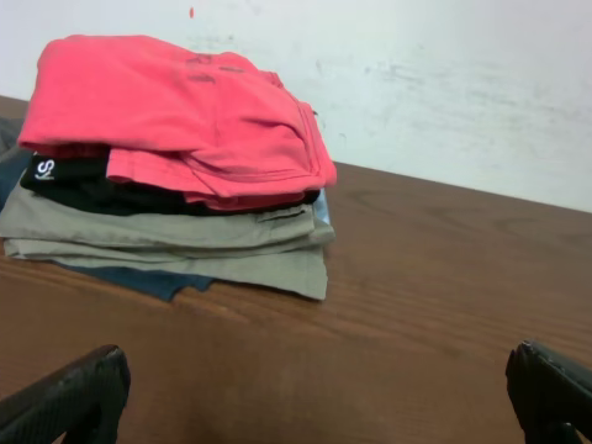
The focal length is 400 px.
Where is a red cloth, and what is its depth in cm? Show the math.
Location: (202, 125)
Opposite edges: (37, 78), (329, 160)
Size in the image = sqrt((329 - 37)**2 + (160 - 78)**2) = 303 px
Real size ~ 23.0 cm
Depth = focal length * real size / size in the image = 400 * 23.0 / 303 = 30.4 cm
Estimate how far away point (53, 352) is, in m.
0.262
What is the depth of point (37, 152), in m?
0.290
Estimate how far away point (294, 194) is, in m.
0.332
